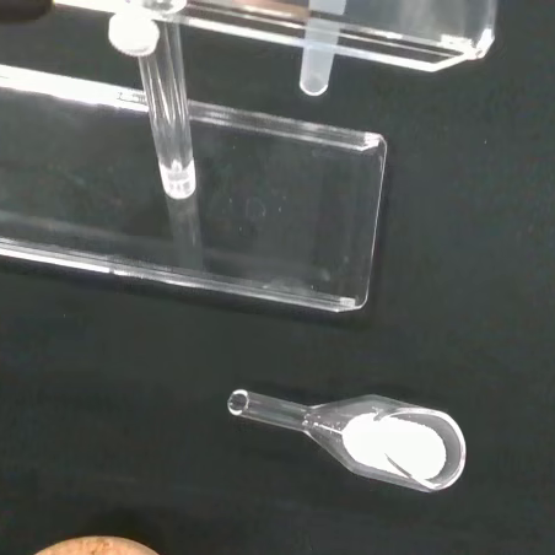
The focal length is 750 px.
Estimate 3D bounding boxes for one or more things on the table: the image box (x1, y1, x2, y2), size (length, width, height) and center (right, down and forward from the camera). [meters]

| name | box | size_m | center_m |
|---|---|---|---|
| clear glass scoop | [228, 389, 465, 492] | [0.104, 0.033, 0.021] | [0.030, 0.068, 0.331] |

